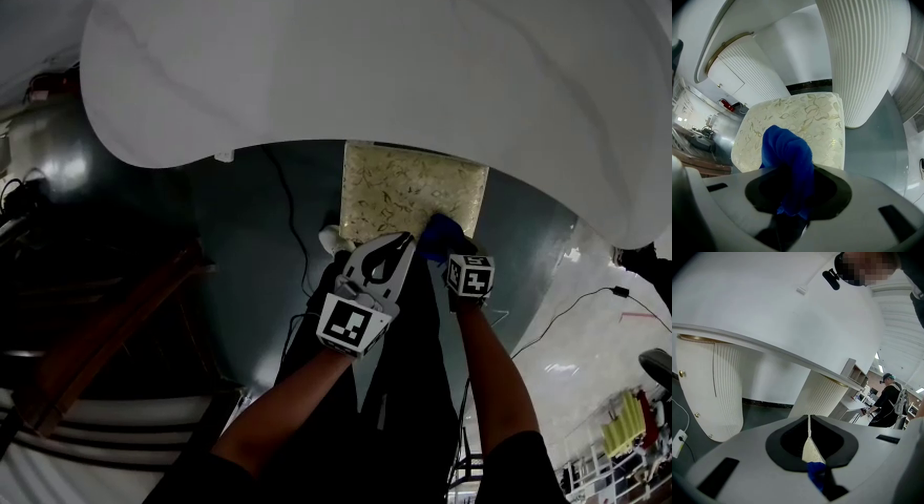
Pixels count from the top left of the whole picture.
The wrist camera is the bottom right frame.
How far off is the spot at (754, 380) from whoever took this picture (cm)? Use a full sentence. Seen from the camera, the spot at (754, 380) lies at a depth of 71.0 centimetres.
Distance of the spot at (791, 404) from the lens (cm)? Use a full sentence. The distance from the camera to the spot at (791, 404) is 98.9 centimetres.
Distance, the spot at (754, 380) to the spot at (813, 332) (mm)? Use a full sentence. The real-world distance between the spot at (754, 380) and the spot at (813, 332) is approximately 737 millimetres.
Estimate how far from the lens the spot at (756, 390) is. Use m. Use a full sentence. The spot at (756, 390) has a depth from the camera of 0.763 metres.
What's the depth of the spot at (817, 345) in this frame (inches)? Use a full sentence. In this image, the depth of the spot at (817, 345) is roughly 27.3 inches.
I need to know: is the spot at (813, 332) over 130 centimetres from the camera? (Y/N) N
